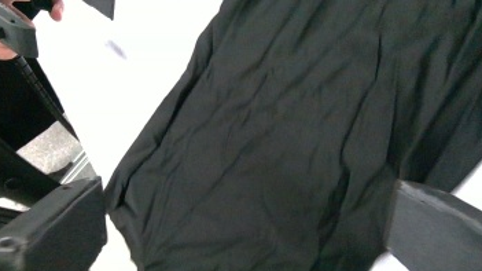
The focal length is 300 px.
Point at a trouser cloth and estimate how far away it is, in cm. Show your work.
Location: (282, 158)
Opposite edges: (118, 165), (475, 165)
Span in pixels = 475 − 118 = 357 px
True span ≈ 22.3 cm
Depth = focal length × true span ÷ span in pixels = 300 × 22.3 ÷ 357 = 18.7 cm
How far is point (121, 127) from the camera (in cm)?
26.6
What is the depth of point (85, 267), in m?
0.07
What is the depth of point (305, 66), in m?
0.19
